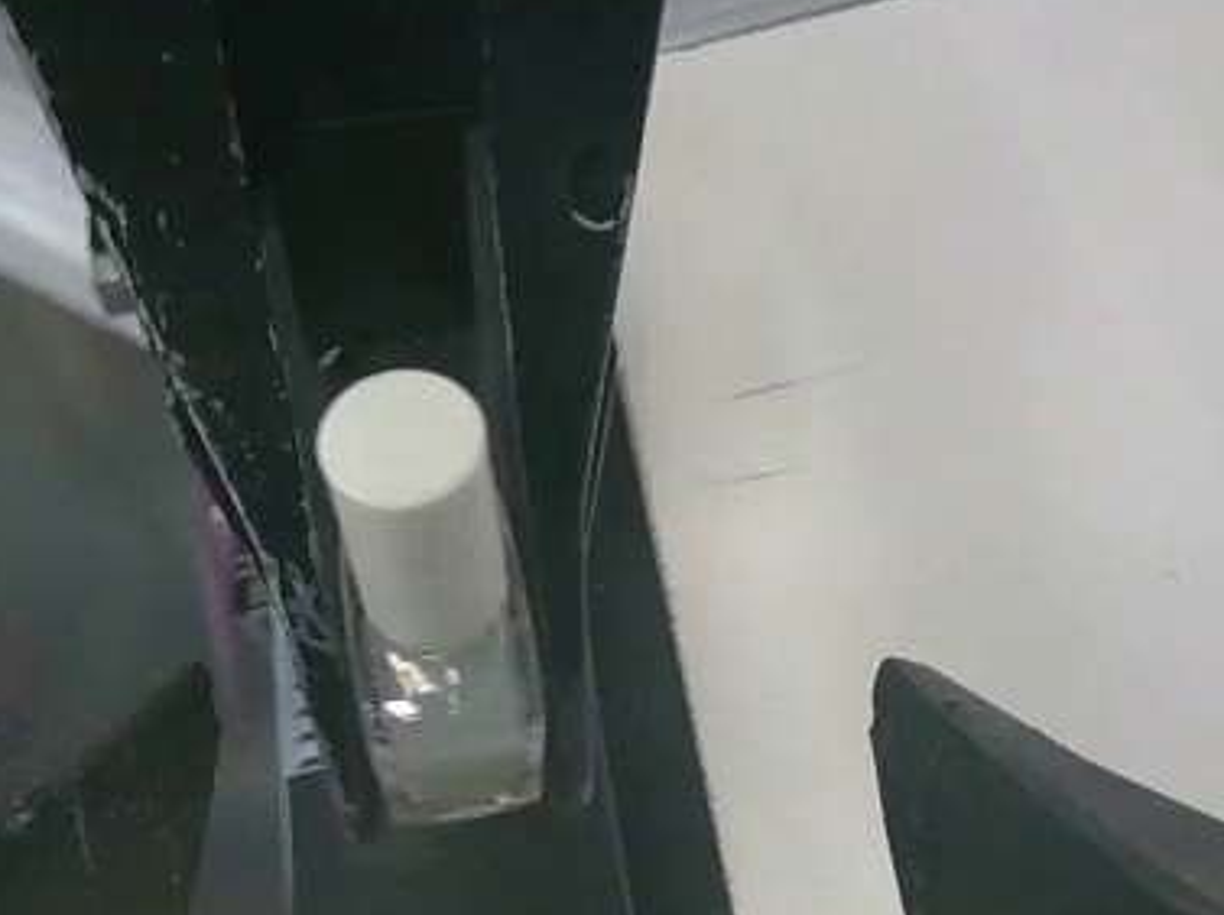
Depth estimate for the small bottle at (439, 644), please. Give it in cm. approx. 13.7 centimetres
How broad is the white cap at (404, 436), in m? approx. 0.015 metres
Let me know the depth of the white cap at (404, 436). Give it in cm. approx. 11.9 centimetres
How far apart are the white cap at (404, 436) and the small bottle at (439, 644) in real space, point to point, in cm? approx. 2.7 centimetres
